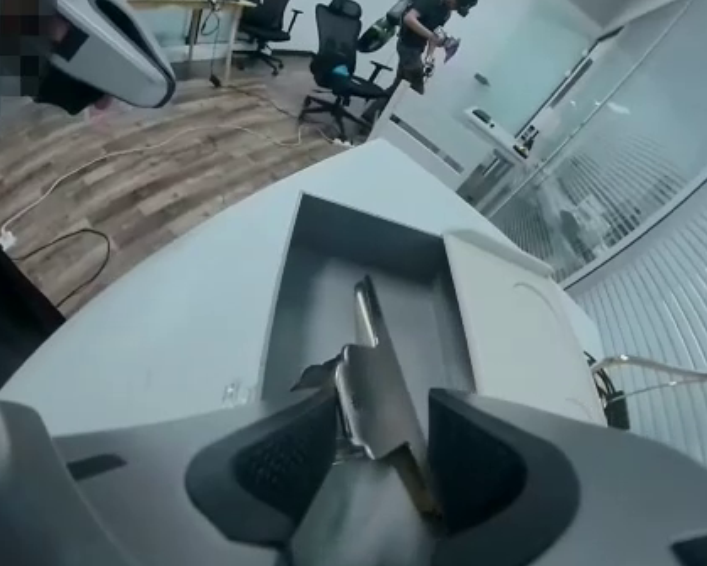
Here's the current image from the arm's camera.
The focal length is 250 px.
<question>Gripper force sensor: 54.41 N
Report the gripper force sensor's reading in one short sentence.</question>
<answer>The gripper force sensor reads 54.41 N.</answer>
<question>What depth would a depth sensor at the camera report for the spot at pixel (454, 255) in inches? Tell me briefly.</question>
<answer>Depth: 6.5 inches.</answer>
<question>Does the camera see the spot at pixel (375, 245) from a shorter distance than the spot at pixel (176, 377)? Answer yes or no.</question>
<answer>No.</answer>
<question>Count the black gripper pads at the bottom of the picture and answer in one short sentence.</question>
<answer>There are two black gripper pads.</answer>
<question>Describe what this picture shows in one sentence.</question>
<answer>A gripper with dark pads holds a shiny metal piece over an open grey box on a white table, in an office with black chairs and a person standing in the background.</answer>
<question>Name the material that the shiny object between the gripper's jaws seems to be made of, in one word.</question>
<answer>Metal</answer>
